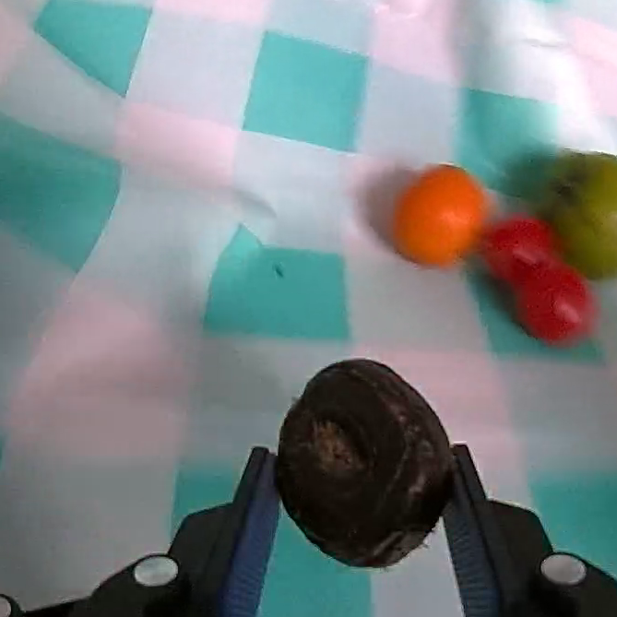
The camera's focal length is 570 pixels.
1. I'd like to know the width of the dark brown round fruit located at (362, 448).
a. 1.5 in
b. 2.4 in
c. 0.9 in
a. 1.5 in
